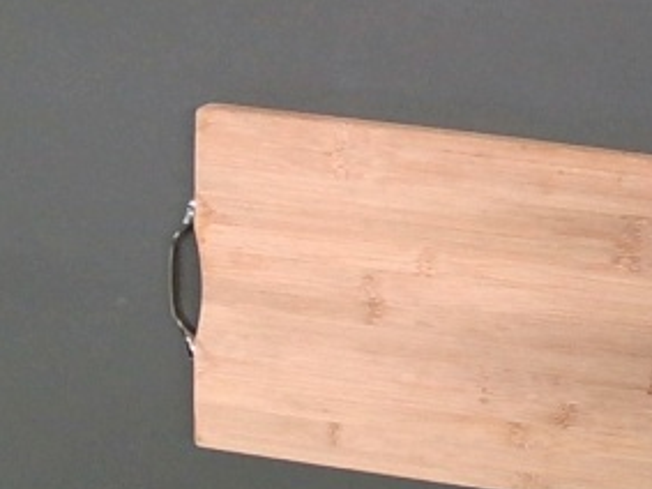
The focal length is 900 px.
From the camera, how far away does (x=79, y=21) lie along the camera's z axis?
580 millimetres

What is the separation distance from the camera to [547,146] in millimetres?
519

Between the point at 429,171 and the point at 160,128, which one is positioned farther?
the point at 160,128

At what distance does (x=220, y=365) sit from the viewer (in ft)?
2.039

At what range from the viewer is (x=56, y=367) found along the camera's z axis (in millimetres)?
665

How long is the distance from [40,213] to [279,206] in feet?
0.551

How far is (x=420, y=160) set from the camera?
539 mm

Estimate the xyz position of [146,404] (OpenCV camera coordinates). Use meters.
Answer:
(-0.122, 0.111, 0.656)

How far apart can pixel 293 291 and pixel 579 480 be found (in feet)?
0.746

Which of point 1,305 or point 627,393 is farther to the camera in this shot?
point 1,305

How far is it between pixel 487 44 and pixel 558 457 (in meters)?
0.274

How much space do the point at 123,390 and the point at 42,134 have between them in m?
0.183

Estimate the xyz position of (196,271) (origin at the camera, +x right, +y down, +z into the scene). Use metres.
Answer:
(-0.082, 0.017, 0.612)

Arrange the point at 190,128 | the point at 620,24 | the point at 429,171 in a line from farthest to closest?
the point at 190,128, the point at 429,171, the point at 620,24

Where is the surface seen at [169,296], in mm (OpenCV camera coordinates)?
(-102, 34, 625)

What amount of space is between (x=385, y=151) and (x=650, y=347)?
0.206 metres

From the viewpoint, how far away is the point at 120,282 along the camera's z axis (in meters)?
0.630

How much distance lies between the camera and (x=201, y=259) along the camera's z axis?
0.599 m

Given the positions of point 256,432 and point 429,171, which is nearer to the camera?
point 429,171

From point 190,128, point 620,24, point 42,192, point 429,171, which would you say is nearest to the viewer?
point 620,24

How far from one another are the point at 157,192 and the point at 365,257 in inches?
5.62

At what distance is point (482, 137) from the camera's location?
1.735 feet

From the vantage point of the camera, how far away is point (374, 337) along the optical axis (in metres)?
0.585
